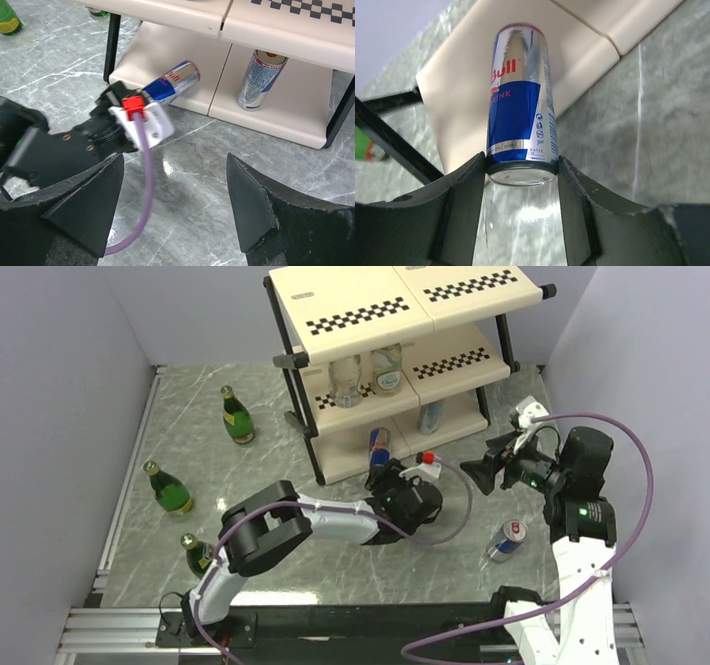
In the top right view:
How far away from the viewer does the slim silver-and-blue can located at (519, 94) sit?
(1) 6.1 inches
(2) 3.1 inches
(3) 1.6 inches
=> 1
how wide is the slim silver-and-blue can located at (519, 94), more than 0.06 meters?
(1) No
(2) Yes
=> 1
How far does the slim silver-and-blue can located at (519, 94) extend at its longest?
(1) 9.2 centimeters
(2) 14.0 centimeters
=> 2
